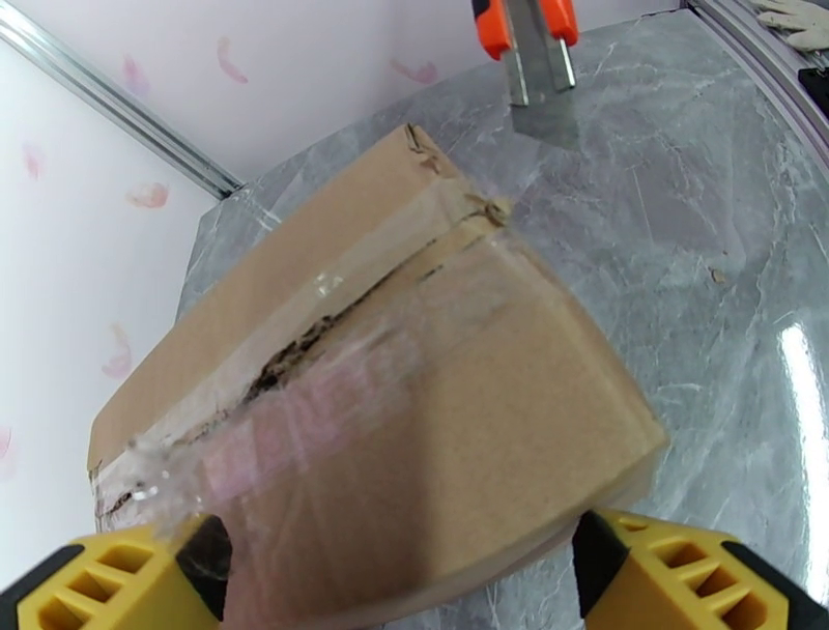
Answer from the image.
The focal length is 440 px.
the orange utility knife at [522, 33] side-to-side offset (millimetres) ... right: 31
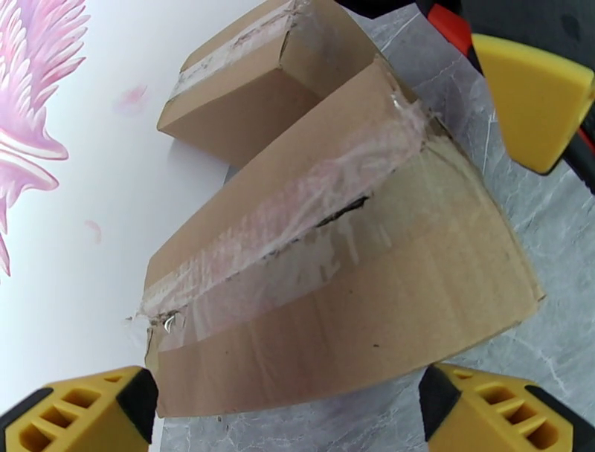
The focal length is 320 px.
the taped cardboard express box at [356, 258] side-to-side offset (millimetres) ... right: 22
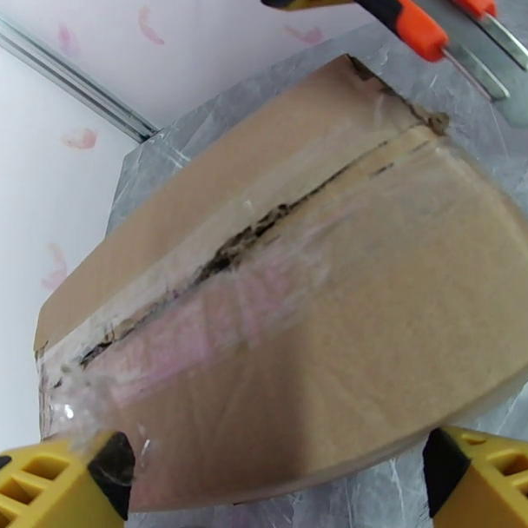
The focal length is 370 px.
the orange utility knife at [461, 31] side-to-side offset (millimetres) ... right: 43
